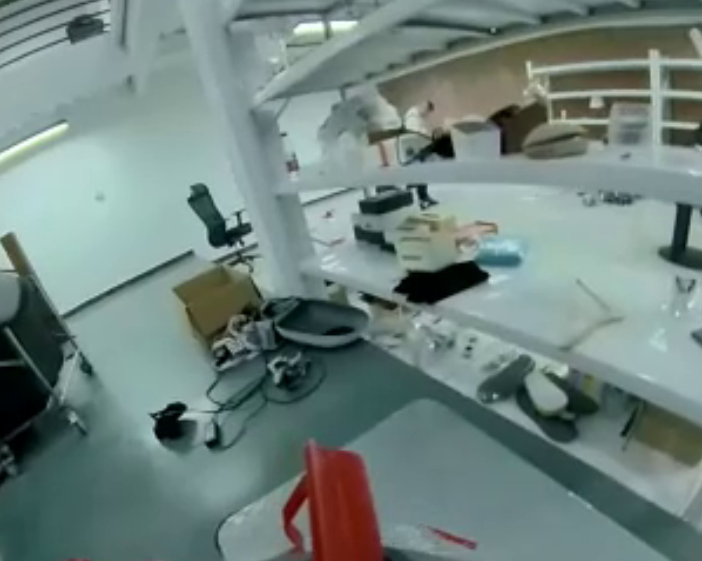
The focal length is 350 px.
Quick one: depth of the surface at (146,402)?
163 cm
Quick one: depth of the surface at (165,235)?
510 cm
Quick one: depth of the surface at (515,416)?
112 cm
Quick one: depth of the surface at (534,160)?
71 cm
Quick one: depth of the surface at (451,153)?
100 cm
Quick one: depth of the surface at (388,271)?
150 cm
